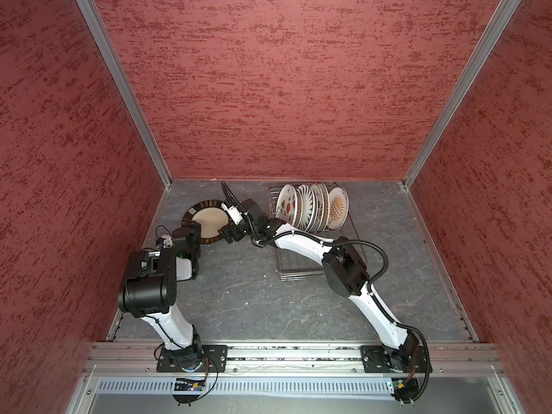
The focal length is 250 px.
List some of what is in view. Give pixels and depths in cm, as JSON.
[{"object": "aluminium base rail", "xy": [241, 360], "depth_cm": 76.5}, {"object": "white rear sunburst plate", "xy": [339, 203], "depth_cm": 101.1}]
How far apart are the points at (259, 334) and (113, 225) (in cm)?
61.4
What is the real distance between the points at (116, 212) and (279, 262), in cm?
60.6
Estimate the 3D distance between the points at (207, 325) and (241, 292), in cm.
15.0
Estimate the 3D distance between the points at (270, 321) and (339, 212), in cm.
47.6
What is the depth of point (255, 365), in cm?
74.4
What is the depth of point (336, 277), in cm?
58.9
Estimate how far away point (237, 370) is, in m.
0.743
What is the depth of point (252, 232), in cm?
75.8
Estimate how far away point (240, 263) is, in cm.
95.9
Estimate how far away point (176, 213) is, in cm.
111.9
